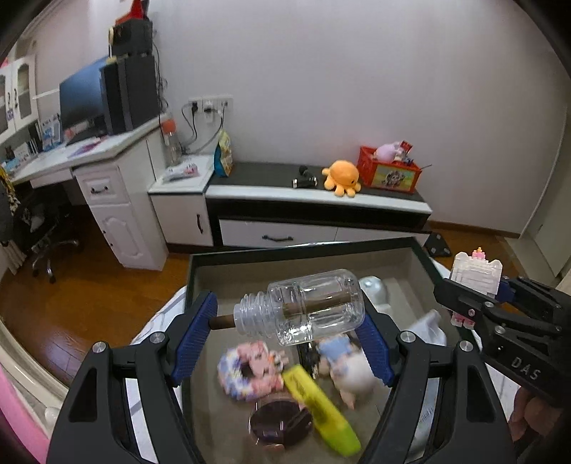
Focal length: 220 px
The white desk at pixel (107,161) has a depth from the camera of 64.3 cm.
Out of the dark round lid at pixel (278,421) and the yellow marker at pixel (318,407), closest to the camera is the dark round lid.
Looking through the camera, the red crate at pixel (389,171) is about 103.1 cm away.
The Euclidean distance from the dark round lid at pixel (278,421) to the open dark-rimmed box at pixel (303,250) measures 17.2 cm.
The camera is separated from the orange plush octopus at pixel (341,177) by 98.3 cm.
Between the small doll at pixel (346,364) and the point at (169,236), the one more in the foreground is the small doll at pixel (346,364).
